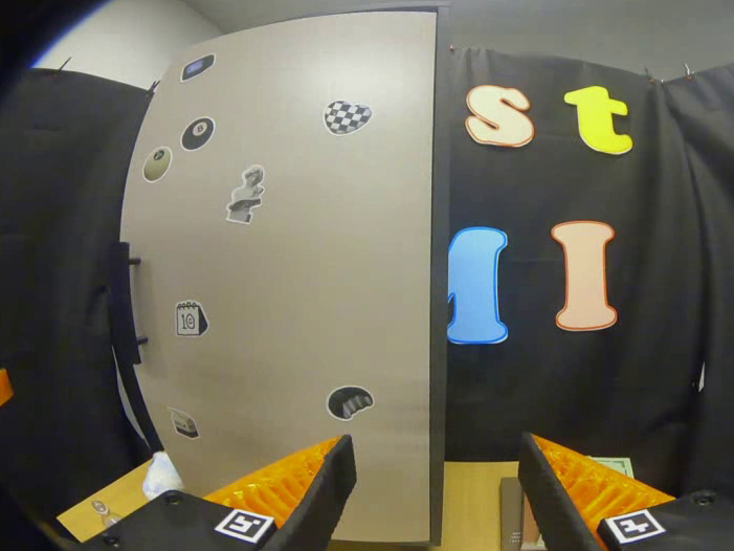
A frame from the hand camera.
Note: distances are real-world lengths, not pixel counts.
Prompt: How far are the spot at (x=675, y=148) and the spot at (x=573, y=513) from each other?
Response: About 1104 mm

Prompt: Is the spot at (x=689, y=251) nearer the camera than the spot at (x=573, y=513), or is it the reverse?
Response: The spot at (x=573, y=513)

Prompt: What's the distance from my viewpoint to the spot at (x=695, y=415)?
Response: About 437 mm

